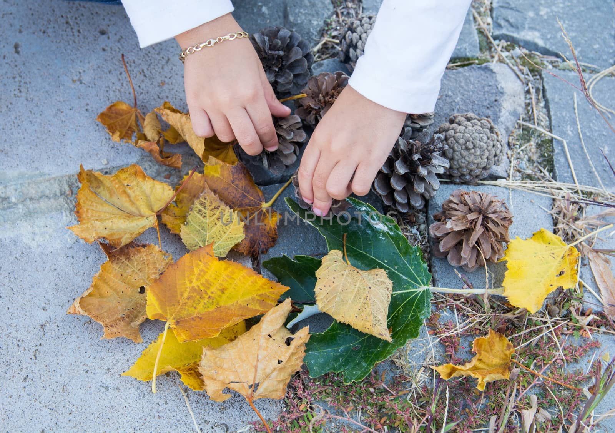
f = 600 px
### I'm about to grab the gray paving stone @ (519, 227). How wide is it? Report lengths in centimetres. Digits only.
7.9

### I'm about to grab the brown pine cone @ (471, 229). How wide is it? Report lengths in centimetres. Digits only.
5.5

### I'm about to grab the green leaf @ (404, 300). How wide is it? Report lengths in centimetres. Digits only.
11.2

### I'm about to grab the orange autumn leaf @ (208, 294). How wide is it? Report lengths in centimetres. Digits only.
5.7

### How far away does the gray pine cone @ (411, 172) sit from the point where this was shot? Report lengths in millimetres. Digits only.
427

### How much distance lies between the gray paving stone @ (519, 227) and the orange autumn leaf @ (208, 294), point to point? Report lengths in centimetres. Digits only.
24.1

